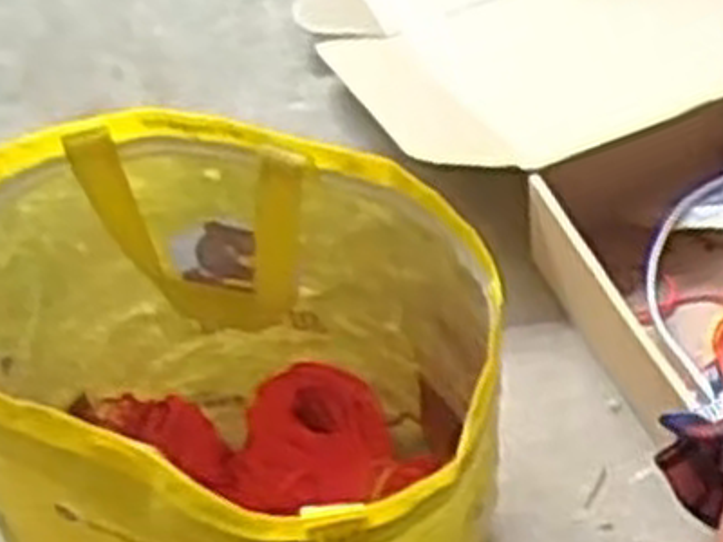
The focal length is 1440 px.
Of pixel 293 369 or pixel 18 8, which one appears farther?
pixel 18 8

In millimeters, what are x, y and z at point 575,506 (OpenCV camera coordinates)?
(123, 135, 818)

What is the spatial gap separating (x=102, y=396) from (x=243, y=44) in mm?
393

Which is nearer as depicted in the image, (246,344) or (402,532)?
(402,532)

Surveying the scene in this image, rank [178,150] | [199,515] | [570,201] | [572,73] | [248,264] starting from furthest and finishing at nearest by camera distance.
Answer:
[572,73]
[570,201]
[248,264]
[178,150]
[199,515]

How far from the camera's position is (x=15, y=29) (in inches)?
45.31

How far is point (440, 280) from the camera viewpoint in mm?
677

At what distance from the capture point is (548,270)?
913 mm

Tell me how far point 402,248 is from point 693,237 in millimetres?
278

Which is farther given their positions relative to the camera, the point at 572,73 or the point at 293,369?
the point at 572,73

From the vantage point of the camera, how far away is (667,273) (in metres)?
0.889

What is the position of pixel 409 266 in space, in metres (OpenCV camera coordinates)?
(0.023, -0.002, 0.692)

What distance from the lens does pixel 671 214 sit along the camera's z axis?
35.02 inches

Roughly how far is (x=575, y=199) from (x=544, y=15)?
0.239 metres

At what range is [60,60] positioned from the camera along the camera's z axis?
113.1 cm

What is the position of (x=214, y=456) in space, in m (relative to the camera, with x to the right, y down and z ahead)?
(-0.084, 0.106, 0.822)

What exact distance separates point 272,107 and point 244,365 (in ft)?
0.934

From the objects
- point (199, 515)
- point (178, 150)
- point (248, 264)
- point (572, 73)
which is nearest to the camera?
point (199, 515)

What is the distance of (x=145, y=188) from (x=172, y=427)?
6.27 inches

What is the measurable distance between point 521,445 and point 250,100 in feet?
1.190

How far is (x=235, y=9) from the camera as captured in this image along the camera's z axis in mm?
1137

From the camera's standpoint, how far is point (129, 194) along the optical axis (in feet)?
2.341

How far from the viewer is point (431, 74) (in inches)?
42.49
